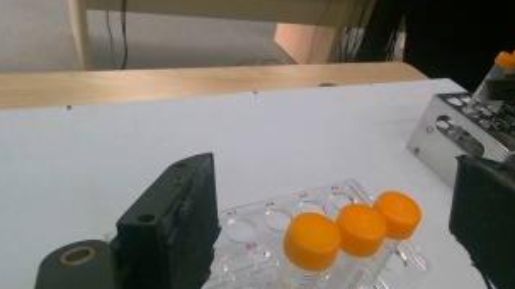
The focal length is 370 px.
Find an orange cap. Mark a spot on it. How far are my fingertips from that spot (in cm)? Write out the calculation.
Where the fingertips would meet: at (329, 179), depth ≈ 11.2 cm
Orange cap: at (311, 243), depth ≈ 13.4 cm
Forward = object depth - fingertip depth = 13.4 - 11.2 = 2.2 cm
Right of the fingertips ≈ -0.4 cm
Down from the fingertips ≈ 2.4 cm
Distance = sqrt(forward^2 + right^2 + down^2) = sqrt(2.2^2 + (-0.4)^2 + 2.4^2) = 3.3 cm
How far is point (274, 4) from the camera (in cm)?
161.0
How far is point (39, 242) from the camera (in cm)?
23.8
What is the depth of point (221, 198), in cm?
30.8
